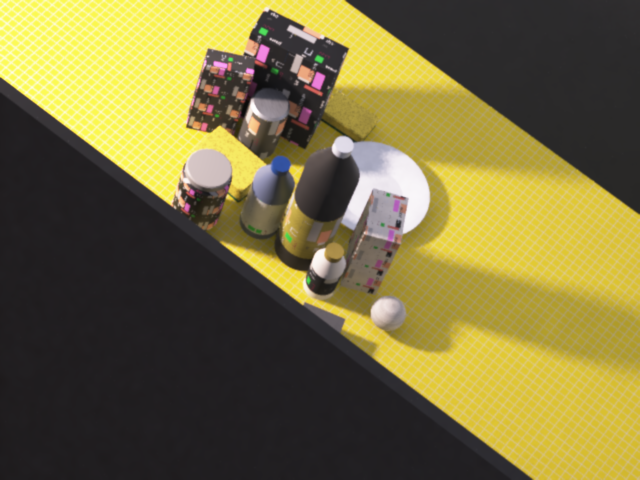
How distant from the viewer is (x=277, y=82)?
3580 millimetres

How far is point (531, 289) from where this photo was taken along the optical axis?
11.962 feet

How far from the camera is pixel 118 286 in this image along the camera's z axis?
3.06 m

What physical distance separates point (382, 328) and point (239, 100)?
1.453ft

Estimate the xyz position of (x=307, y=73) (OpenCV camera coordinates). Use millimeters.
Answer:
(-20, -270, 3531)

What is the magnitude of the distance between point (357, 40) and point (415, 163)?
10.92 inches

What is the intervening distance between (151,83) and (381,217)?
19.93 inches

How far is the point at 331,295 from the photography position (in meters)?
3.55

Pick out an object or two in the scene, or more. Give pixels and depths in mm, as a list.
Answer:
- can [264, 122]: 3563 mm
- sponge [349, 117]: 3713 mm

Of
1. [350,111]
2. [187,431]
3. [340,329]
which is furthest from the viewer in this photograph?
[350,111]

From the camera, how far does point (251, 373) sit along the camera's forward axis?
2999 millimetres

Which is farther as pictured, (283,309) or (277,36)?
(277,36)

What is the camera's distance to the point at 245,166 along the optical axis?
11.816 feet

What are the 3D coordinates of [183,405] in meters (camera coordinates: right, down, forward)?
(-0.199, 0.241, 3.177)

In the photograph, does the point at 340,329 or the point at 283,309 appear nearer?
the point at 283,309

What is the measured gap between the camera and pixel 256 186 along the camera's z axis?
11.410 ft

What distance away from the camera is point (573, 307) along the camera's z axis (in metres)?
3.65

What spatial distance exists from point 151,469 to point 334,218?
0.48 metres
